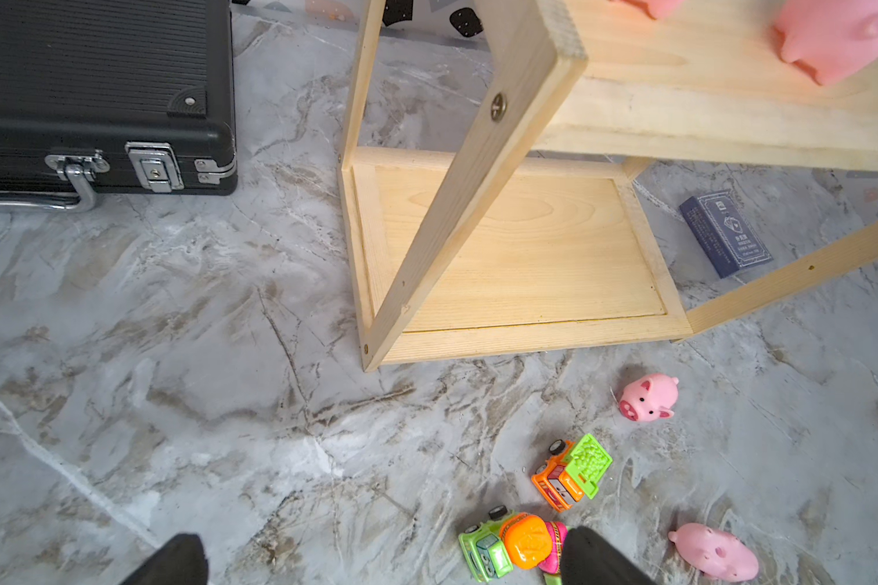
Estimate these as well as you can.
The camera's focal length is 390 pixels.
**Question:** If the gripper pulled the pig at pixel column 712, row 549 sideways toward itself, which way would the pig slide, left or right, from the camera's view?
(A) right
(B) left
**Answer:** B

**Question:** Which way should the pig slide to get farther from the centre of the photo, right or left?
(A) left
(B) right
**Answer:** B

